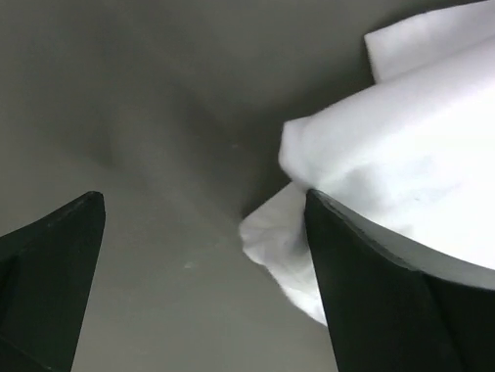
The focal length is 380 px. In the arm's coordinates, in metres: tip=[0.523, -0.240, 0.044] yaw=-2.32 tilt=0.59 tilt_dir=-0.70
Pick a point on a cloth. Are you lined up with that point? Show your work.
Cloth: pixel (409, 151)
Where the gripper would land: (204, 185)
Offset right in the picture ≈ 0.069 m
Offset up in the picture ≈ 0.024 m
Picture right, in the arm's axes = (cos(yaw), sin(yaw)) = (cos(-2.32), sin(-2.32)) = (-0.681, -0.732)
Picture up, in the arm's axes = (-sin(yaw), cos(yaw)) = (0.732, -0.681)
Move = offset right · picture right + offset up · picture up = 0.069 · (-0.681, -0.732) + 0.024 · (0.732, -0.681) = (-0.029, -0.067) m
New position = tip + move = (0.523, -0.240) + (-0.029, -0.067) = (0.494, -0.307) m
Length of the move = √((-0.029)² + (-0.067)²) = 0.073 m
Lined up (within 0.02 m)? 0.073 ≥ 0.02, so no
